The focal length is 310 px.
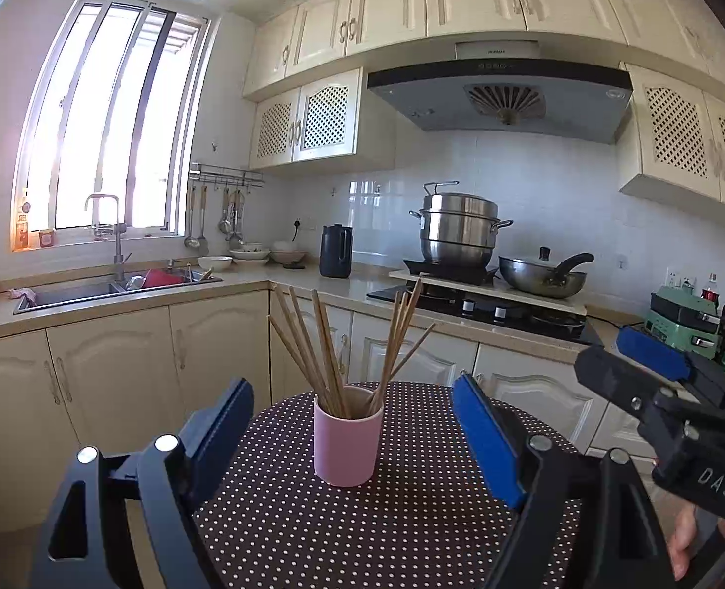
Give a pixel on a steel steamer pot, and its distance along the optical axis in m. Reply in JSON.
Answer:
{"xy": [459, 231], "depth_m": 0.946}

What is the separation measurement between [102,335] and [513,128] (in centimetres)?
166.3

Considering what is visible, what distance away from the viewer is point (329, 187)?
5.478ft

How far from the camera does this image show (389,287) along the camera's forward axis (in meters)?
1.19

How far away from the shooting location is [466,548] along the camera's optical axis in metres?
0.23

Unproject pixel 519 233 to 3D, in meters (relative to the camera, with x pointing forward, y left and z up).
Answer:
(1.144, -0.659, 0.257)

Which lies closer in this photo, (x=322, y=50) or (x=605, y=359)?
(x=605, y=359)

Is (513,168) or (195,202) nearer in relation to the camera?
(513,168)

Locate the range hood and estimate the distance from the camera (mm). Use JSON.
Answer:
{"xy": [498, 99], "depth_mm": 851}

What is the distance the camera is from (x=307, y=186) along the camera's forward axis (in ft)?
5.74

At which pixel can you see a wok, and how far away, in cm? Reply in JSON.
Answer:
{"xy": [543, 276], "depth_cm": 76.1}

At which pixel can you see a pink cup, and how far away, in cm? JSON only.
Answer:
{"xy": [348, 437], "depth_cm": 30.4}

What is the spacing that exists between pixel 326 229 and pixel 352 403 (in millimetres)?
1036

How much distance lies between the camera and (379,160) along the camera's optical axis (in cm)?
130.8

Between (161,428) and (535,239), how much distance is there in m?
1.59

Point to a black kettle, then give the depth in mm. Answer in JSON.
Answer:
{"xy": [336, 251], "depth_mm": 1293}

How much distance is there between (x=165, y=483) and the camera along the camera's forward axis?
0.05 m

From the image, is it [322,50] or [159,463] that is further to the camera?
[322,50]

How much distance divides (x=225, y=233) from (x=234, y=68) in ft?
3.28

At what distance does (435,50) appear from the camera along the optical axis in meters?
0.87

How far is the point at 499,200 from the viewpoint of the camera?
3.834ft

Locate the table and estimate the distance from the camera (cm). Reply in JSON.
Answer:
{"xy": [350, 544], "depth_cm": 24.0}

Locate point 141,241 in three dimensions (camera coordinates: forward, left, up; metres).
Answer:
(1.142, 1.030, 0.252)
